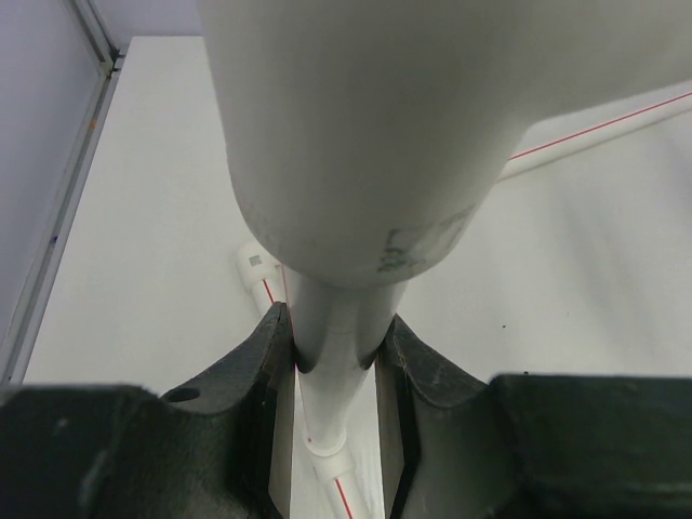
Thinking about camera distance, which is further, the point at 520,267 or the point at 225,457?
the point at 520,267

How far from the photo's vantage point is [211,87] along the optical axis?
0.562m

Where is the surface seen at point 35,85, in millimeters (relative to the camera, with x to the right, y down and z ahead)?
(-364, -205, 489)

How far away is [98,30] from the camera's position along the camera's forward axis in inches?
23.31

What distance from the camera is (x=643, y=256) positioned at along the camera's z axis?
46.1cm

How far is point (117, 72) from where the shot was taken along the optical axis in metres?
0.592

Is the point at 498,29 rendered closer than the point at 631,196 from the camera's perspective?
Yes

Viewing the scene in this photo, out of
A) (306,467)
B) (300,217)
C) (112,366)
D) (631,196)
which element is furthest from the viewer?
(631,196)

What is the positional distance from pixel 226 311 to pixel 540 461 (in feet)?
1.336

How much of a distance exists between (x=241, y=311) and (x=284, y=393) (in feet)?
1.093

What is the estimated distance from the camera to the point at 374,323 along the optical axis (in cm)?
10.3

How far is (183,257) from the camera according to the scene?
17.39 inches

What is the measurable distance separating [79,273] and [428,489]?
46.6 centimetres

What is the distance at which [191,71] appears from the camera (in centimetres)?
57.5

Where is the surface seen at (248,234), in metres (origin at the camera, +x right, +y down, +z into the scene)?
(-0.107, -0.030, 0.458)

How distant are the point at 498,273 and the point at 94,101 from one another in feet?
1.910

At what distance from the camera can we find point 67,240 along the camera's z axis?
0.449 meters

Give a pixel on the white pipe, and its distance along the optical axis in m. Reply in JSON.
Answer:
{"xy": [337, 346], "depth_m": 0.111}
